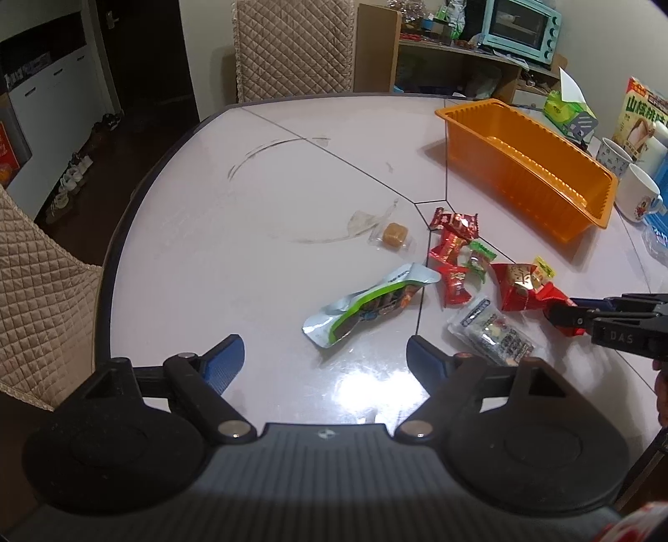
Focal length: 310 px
(1) Depth estimate for pixel (76, 200), please. Measure in cm.
Solution: About 154.1cm
(2) distance from camera to pixel (203, 420) in cm?
Solution: About 6.2cm
(3) What is the distance between the camera and pixel (284, 47) in cm?
Solution: About 92.0cm
(4) How much distance separates the camera from pixel (194, 289) in cm?
Solution: About 27.4cm
